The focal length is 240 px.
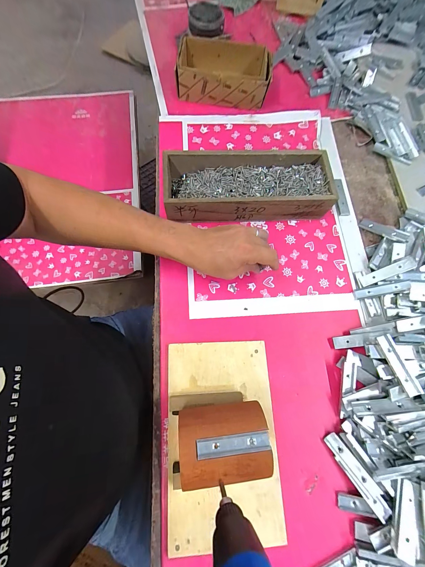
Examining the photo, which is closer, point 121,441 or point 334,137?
point 121,441

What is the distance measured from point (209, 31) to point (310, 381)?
714mm

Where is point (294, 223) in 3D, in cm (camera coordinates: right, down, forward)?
(15.2, -11.0, 44.6)

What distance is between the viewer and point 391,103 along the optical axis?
51.0 centimetres

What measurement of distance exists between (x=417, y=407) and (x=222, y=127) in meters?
0.57

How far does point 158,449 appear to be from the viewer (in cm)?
32.9

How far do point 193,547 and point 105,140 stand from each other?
3.376 feet

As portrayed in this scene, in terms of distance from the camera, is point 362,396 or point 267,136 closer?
point 362,396

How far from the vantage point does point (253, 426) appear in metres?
0.27

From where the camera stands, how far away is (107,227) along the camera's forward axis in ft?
1.03

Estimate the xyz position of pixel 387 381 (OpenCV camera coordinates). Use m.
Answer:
(0.235, 0.132, 0.325)

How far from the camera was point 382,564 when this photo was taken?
28.3cm

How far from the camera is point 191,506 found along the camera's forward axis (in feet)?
1.00

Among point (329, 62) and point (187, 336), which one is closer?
point (187, 336)

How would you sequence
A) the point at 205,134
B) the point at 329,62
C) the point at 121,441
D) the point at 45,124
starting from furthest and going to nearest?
the point at 45,124, the point at 329,62, the point at 205,134, the point at 121,441

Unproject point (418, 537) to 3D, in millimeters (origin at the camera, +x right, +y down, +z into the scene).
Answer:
(240, 295, 281)

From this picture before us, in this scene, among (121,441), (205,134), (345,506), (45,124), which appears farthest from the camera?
(45,124)

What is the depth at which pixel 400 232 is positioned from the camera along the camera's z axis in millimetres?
423

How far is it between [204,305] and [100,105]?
2.908 feet

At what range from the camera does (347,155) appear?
50.6cm

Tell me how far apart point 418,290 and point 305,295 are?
16.3 centimetres

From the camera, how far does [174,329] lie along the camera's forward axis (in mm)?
372

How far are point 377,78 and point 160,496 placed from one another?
0.90 m
